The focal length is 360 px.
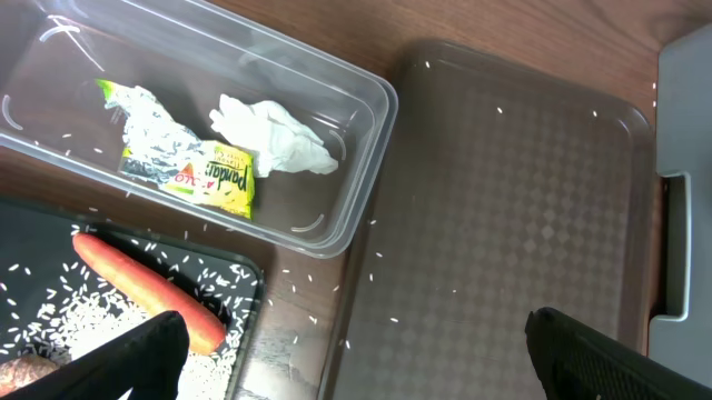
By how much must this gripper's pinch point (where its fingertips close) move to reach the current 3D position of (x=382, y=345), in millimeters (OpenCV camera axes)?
(21, 93, 221)

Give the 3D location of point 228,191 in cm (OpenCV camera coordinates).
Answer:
(-10.3, -0.7, 28.6)

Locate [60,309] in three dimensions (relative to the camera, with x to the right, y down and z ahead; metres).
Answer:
(-0.227, 0.083, 0.272)

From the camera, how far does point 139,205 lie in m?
0.30

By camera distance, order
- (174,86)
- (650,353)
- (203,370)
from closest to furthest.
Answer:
(203,370), (174,86), (650,353)

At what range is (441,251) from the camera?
1.110 feet

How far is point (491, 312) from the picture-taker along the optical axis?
13.32 inches

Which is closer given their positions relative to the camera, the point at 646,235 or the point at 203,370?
the point at 203,370

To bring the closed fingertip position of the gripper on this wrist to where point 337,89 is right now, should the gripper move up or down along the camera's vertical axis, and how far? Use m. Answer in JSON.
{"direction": "up", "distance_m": 0.121}

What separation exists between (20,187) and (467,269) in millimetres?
386

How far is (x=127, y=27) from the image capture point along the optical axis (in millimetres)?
309

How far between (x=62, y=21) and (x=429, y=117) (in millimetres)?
337

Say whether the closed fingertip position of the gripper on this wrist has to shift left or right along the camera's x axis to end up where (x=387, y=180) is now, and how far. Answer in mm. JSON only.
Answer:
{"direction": "right", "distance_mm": 28}

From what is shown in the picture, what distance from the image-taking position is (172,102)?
0.31m

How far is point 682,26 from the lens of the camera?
43.6 centimetres

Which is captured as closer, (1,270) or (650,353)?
(1,270)

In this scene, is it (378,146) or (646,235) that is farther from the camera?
(646,235)

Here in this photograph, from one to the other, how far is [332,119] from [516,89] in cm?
20.2

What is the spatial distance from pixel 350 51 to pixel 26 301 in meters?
0.34

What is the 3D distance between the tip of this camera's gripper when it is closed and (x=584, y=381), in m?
0.05

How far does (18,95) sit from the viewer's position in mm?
293

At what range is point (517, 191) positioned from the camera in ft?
1.19

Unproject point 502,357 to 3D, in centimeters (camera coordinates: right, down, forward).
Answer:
(13.3, 14.5, 33.4)

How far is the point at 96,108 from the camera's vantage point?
0.30 metres

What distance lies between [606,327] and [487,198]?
0.18m

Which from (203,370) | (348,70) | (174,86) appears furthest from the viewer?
(174,86)

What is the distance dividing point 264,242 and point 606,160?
36.6 cm
